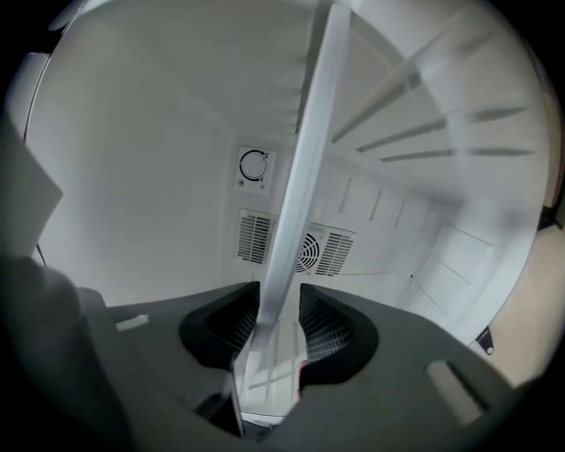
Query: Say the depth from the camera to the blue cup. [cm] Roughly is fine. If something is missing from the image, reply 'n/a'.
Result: n/a
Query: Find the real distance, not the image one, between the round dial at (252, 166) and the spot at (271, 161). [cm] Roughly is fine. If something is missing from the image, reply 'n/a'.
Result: 3 cm
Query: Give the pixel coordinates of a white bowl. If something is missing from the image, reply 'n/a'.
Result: n/a
